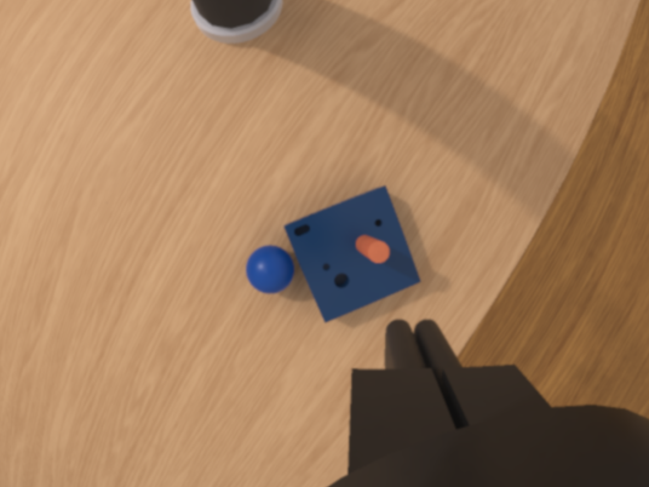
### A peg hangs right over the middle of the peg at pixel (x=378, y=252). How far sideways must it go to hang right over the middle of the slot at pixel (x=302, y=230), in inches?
Approx. 2.1 in

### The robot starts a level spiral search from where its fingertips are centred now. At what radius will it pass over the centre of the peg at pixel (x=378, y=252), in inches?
Approx. 0.9 in

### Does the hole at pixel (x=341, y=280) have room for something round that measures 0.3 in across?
Yep

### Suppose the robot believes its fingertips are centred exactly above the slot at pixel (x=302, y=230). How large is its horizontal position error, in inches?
Approx. 1.8 in

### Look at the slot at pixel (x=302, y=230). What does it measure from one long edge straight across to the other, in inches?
Approx. 0.3 in

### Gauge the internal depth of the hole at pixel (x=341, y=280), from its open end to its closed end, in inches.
Approx. 0.6 in

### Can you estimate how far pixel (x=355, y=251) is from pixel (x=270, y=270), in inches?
Approx. 2.9 in

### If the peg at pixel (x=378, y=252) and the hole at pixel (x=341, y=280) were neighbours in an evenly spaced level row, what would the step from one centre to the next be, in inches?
Approx. 1.5 in

